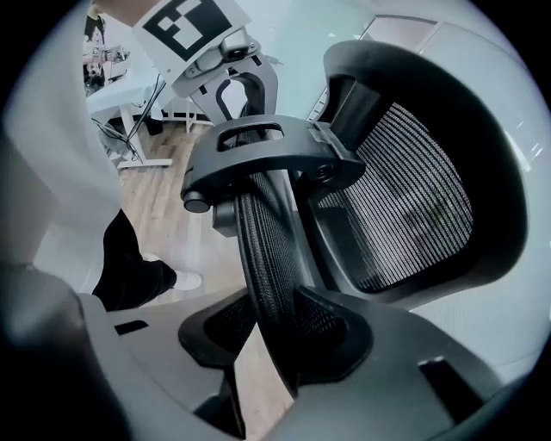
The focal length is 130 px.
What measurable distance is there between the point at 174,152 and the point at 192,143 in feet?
0.758

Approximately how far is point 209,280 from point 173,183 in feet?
2.629

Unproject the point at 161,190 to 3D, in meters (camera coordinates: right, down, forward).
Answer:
(-0.887, -0.219, 0.796)

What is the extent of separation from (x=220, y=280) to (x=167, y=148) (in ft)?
4.394

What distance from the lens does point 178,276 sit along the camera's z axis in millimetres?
618

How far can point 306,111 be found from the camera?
1509 millimetres

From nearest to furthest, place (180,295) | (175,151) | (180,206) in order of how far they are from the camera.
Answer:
(180,295) < (180,206) < (175,151)

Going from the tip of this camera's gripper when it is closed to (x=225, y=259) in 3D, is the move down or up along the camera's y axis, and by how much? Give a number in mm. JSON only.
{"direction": "down", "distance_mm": 209}

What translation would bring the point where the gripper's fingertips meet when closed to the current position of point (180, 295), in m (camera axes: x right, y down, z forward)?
(-0.561, 0.399, 0.492)

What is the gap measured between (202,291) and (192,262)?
0.626ft

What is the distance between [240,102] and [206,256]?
1699 millimetres

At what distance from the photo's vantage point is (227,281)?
739 millimetres

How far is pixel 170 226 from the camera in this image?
73.5 centimetres

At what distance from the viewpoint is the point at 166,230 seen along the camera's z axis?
0.712 metres

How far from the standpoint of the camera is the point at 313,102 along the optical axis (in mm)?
1368

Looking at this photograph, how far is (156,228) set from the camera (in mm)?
684

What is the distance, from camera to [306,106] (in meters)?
1.430

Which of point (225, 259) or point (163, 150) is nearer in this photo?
point (225, 259)

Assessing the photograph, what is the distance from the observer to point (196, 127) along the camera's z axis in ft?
4.109

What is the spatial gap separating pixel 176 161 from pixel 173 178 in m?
0.218

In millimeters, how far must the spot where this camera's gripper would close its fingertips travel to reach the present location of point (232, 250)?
798

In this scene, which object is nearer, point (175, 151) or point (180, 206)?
point (180, 206)

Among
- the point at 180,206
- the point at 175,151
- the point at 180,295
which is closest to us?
the point at 180,295

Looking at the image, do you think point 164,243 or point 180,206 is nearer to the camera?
point 164,243

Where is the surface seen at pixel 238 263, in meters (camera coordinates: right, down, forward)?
(-0.253, 0.293, 0.808)

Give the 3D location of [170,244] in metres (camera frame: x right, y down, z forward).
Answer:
(-0.686, 0.160, 0.692)
